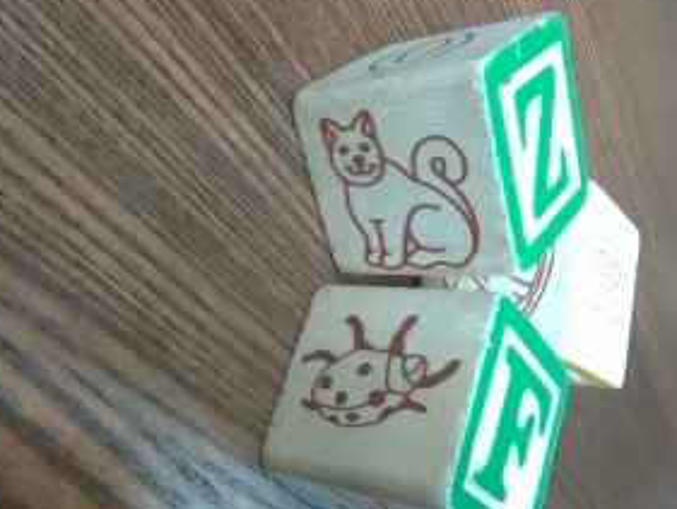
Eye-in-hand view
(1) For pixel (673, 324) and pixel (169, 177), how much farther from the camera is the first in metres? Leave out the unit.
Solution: 0.193
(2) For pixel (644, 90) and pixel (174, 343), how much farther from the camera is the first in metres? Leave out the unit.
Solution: 0.159
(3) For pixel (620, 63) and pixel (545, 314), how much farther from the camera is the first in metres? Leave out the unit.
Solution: 0.108
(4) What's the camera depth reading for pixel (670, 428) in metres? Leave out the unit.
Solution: 0.294
